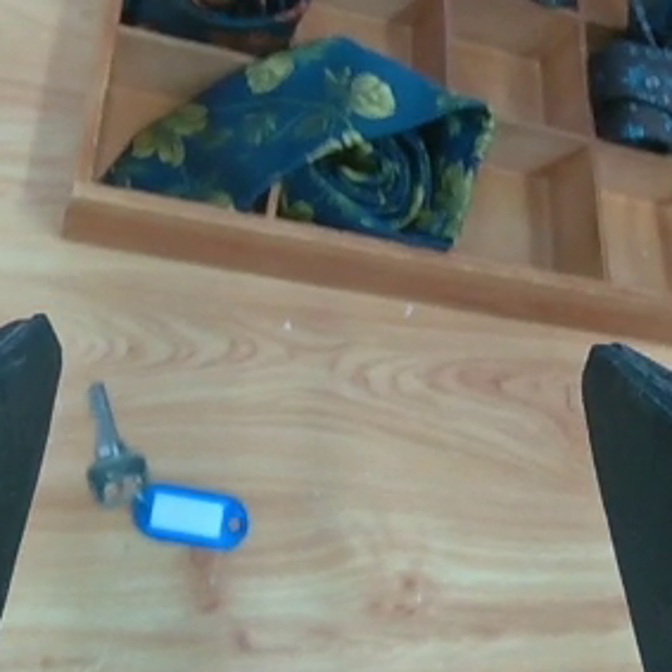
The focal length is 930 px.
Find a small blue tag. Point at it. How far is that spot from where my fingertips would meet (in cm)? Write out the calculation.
Where the fingertips would meet: pixel (314, 352), depth ≈ 14.9 cm
Small blue tag: pixel (174, 514), depth ≈ 38.2 cm
Ahead = object depth - fingertip depth = 38.2 - 14.9 = 23.3 cm
Right of the fingertips ≈ -5.9 cm
Down from the fingertips ≈ 9.6 cm
Total distance = √(ahead² + right² + down²) = √(23.3² + (-5.9)² + 9.6²) = 25.9 cm
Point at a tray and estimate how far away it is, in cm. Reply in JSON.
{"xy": [592, 233], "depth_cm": 48.2}
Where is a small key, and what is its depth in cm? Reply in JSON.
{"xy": [117, 476], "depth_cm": 38.4}
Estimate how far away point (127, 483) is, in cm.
38.4
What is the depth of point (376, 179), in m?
0.443
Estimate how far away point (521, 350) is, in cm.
47.7
